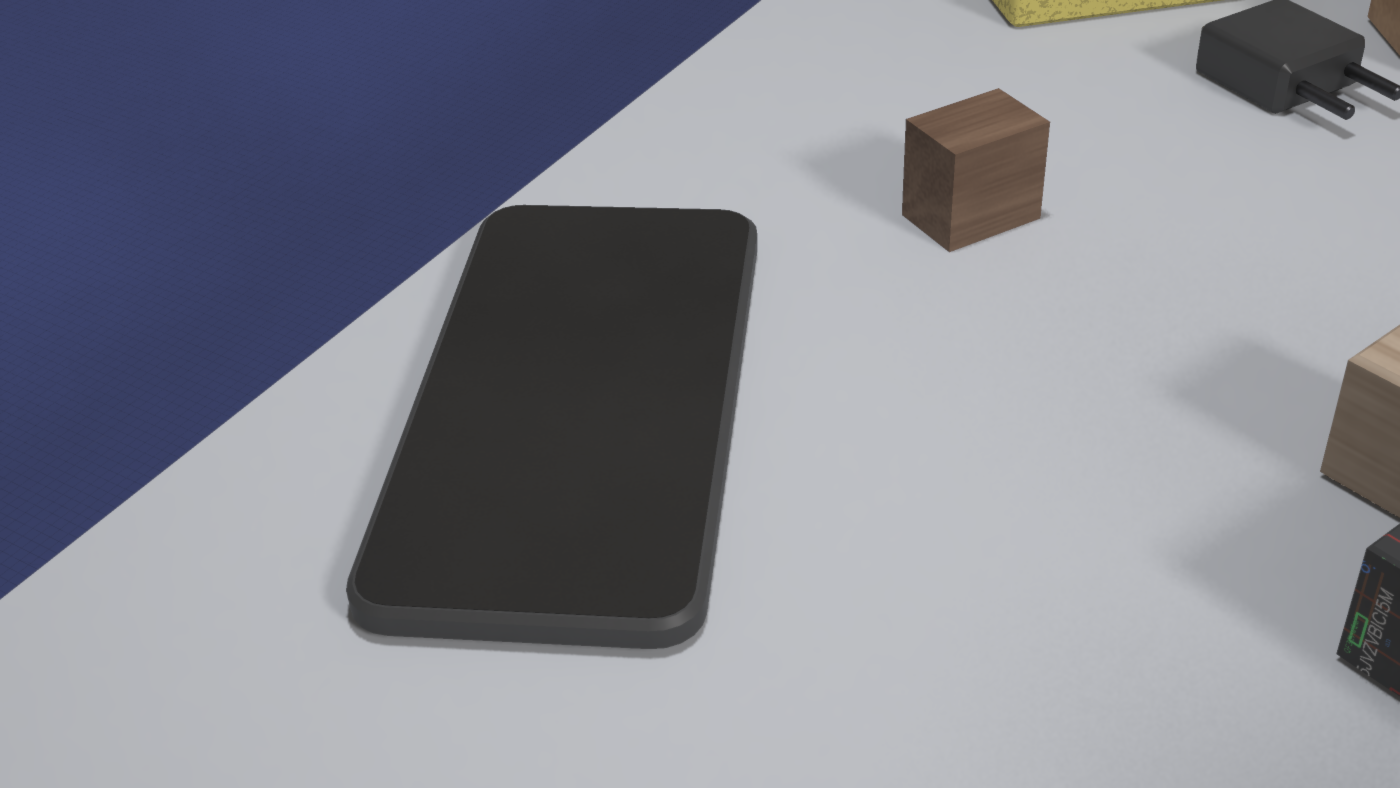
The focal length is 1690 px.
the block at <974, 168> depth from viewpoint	42.1 cm.
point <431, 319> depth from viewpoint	41.9 cm.
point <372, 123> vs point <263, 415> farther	Point <372, 123>.
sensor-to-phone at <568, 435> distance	36.9 cm.
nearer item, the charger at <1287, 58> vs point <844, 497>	Point <844, 497>.
